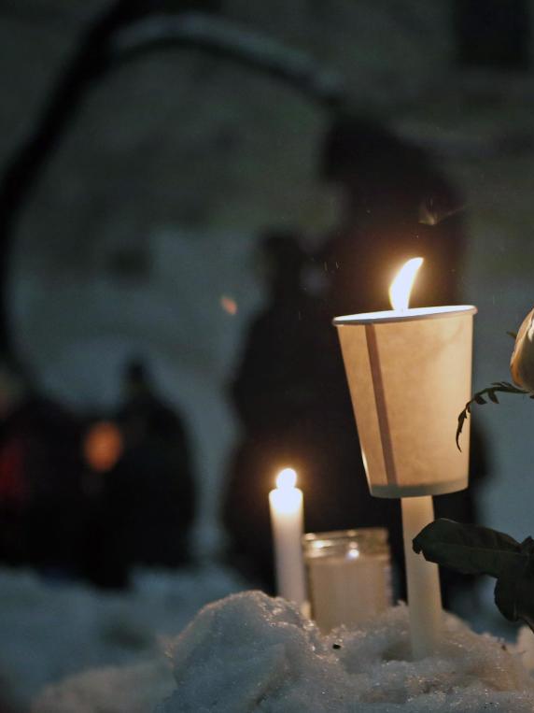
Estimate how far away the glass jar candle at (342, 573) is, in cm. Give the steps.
Endpoints: (349, 529), (349, 626)
Real size ≈ 5.6 cm
Size in pixels = 626 − 529 = 97 px
Focal length ≈ 3560 px
Distance from the camera = focal length × real size ÷ size in pixels = 3560 × 5.6 ÷ 97 = 205.5 cm
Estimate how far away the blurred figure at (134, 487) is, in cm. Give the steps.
Endpoints: (129, 359), (127, 583)
Real size ≈ 23.9 cm
Size in pixels = √((129 − 127)² + (583 − 359)²) = 224 px
Distance from the camera = focal length × real size ÷ size in pixels = 3560 × 23.9 ÷ 224 = 379.8 cm
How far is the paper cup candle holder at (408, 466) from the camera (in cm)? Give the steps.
Endpoints: (363, 312), (434, 652)
Real size ≈ 18.6 cm
Size in pixels = √((434 − 363)² + (652 − 312)²) = 347 px
Distance from the camera = focal length × real size ÷ size in pixels = 3560 × 18.6 ÷ 347 = 190.8 cm
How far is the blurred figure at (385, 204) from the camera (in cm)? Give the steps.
Endpoints: (361, 117), (361, 313)
Real size ≈ 15.3 cm
Size in pixels = 313 − 117 = 196 px
Distance from the camera = focal length × real size ÷ size in pixels = 3560 × 15.3 ÷ 196 = 277.9 cm
